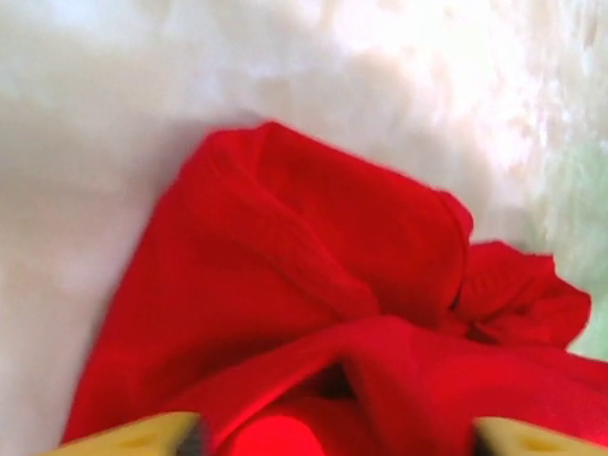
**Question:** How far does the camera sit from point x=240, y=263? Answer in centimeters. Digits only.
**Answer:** 14.1

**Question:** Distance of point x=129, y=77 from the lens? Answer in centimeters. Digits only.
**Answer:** 12.9

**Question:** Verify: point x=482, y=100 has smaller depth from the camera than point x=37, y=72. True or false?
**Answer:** False.

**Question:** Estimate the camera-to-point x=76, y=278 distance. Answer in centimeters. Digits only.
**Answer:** 13.0

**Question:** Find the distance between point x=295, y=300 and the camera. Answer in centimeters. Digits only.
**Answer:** 14.5

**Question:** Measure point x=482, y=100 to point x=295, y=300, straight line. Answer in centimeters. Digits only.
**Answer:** 13.1

